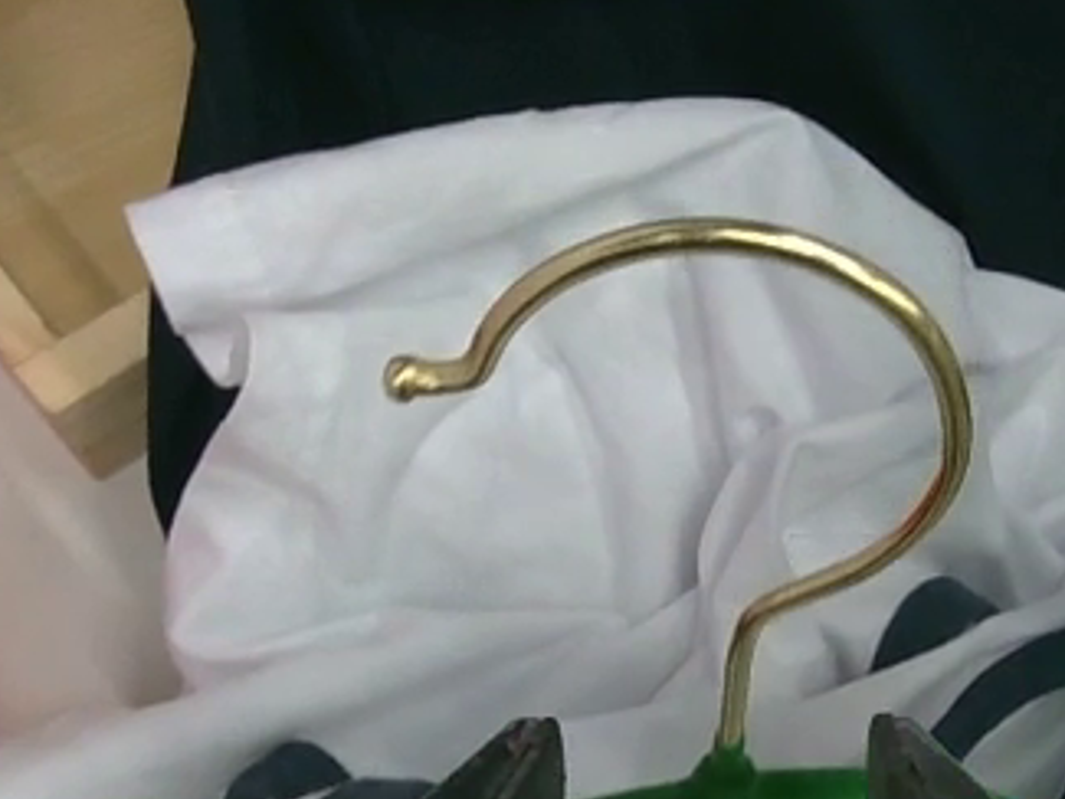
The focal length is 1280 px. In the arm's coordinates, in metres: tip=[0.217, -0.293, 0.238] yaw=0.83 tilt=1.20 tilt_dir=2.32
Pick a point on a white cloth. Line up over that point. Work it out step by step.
White cloth: pixel (398, 577)
Spot straight below the gripper: (685, 777)
Error right in the picture ≈ -0.048 m
Error up in the picture ≈ 0.074 m
Picture right, in the arm's axes = (cos(yaw), sin(yaw)) = (cos(0.83), sin(0.83)) = (0.675, 0.738)
Picture up, in the arm's axes = (-sin(yaw), cos(yaw)) = (-0.738, 0.675)
Move = error right * picture right + error up * picture up = -0.048 * (0.675, 0.738) + 0.074 * (-0.738, 0.675) = (-0.087, 0.015) m
Target = tip + move = (0.217, -0.293) + (-0.087, 0.015) = (0.130, -0.278) m
Length of the move = sqrt((-0.087)^2 + 0.015^2) = 0.088 m
Lined up already (within 0.02 m)? 0.088 >= 0.02, so no
